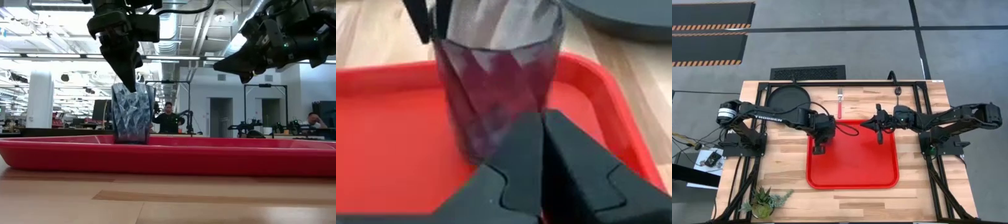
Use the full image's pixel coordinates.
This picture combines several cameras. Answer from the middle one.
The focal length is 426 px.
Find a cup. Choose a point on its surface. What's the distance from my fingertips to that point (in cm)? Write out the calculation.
Where the fingertips would meet: at (536, 131), depth ≈ 10.9 cm
Cup: at (497, 68), depth ≈ 24.6 cm
Ahead = object depth - fingertip depth = 24.6 - 10.9 = 13.7 cm
Right of the fingertips ≈ -0.9 cm
Down from the fingertips ≈ -1.3 cm
Straight-line distance = √(ahead² + right² + down²) = √(13.7² + (-0.9)² + (-1.3)²) = 13.8 cm
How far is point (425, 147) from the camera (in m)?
0.34
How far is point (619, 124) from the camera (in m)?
0.33
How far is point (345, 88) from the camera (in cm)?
40.2
